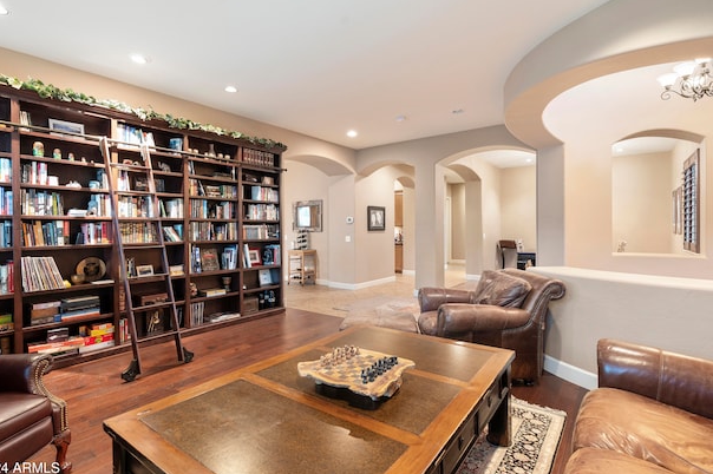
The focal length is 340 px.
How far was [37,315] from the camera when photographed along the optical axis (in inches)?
121

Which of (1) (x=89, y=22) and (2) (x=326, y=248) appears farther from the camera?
(2) (x=326, y=248)

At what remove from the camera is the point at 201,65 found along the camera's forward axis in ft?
11.1

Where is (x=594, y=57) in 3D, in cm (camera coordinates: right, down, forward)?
(171, -130, 249)

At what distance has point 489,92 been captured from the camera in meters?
4.09

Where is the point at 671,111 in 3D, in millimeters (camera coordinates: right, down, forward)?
(4047, -1615, 4448)

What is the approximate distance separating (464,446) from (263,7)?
2994 mm

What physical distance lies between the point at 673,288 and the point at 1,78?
17.3 feet

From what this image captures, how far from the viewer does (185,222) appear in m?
4.12

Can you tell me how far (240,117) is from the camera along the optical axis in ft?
16.2

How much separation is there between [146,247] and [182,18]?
241 centimetres

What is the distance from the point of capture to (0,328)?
9.48ft

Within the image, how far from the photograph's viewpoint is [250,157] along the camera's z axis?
4.88 meters

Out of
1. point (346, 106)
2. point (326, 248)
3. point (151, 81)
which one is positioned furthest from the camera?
point (326, 248)

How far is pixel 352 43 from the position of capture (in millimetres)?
2979

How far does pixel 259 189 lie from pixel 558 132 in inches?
166

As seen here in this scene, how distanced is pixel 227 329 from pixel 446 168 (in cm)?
528

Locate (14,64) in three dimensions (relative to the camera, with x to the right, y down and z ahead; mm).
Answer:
(-3114, -1574, 3108)

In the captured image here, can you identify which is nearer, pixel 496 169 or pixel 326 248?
pixel 326 248

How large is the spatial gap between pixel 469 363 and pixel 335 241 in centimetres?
584

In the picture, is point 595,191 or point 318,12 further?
point 595,191

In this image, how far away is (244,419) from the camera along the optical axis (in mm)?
1285

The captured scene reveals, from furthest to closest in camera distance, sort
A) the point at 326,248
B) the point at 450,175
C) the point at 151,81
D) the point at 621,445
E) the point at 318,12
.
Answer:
the point at 450,175
the point at 326,248
the point at 151,81
the point at 318,12
the point at 621,445
